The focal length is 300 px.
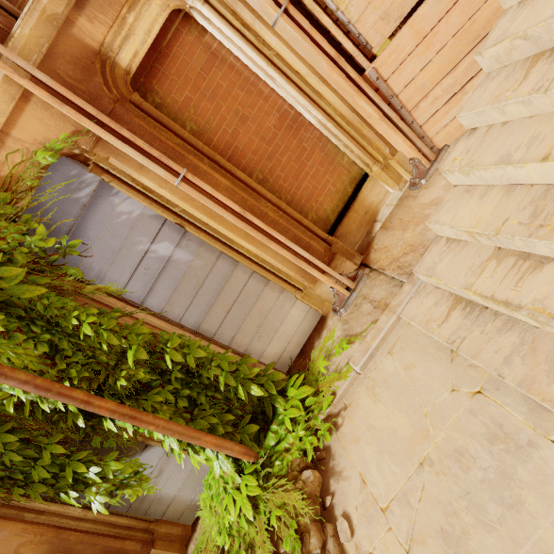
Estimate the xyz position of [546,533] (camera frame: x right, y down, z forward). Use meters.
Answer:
(1.64, 1.56, 1.83)

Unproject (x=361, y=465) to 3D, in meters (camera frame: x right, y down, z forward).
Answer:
(0.86, 1.92, 3.06)

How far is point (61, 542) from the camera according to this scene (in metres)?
4.05

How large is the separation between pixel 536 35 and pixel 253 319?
4.09 m

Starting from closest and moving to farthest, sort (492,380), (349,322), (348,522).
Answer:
(492,380)
(348,522)
(349,322)

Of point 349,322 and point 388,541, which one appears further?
point 349,322

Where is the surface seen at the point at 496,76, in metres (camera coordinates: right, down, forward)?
(1.99, -1.81, 2.76)

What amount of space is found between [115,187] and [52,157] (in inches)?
25.6

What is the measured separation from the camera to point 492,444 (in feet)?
7.46

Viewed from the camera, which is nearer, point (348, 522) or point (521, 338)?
point (521, 338)

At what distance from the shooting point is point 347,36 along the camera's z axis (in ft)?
12.5

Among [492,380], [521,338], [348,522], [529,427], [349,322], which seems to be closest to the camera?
[529,427]

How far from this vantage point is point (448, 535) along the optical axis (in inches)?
86.9

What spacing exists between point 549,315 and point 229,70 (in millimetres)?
4299

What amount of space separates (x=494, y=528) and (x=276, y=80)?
495 centimetres

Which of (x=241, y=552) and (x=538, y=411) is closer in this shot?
(x=538, y=411)

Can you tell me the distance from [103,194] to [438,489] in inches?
177

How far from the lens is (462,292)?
9.12 ft

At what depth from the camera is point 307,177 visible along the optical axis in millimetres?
4569

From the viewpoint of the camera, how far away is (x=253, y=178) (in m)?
4.33

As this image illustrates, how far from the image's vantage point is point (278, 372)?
14.2 feet

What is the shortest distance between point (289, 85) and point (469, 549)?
193 inches

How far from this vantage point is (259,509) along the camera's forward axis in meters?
3.54
